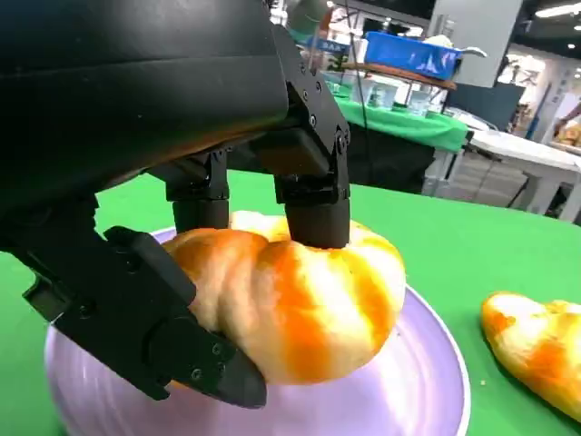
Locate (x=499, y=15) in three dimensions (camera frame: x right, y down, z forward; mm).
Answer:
(595, -596, 1030)

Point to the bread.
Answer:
[309, 300]

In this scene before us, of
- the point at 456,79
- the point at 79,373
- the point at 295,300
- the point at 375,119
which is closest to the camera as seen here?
the point at 295,300

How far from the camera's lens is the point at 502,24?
1.021 metres

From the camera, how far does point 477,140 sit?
0.899m

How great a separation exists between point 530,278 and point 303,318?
313mm

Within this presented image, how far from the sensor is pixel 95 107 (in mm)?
55

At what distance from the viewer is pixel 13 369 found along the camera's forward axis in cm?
14.8

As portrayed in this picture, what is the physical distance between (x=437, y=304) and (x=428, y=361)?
81mm

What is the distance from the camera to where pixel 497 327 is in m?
0.212

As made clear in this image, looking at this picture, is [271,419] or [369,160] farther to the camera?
[369,160]

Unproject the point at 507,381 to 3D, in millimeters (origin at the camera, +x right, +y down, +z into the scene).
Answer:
(117, 90, 196)

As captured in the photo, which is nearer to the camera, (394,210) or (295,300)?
(295,300)

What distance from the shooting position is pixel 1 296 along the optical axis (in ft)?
0.606

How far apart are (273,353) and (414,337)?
0.124 meters

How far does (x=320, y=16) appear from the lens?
1330 millimetres

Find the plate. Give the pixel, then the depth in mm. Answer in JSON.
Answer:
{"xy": [427, 381], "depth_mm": 173}

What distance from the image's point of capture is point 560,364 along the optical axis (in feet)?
0.577
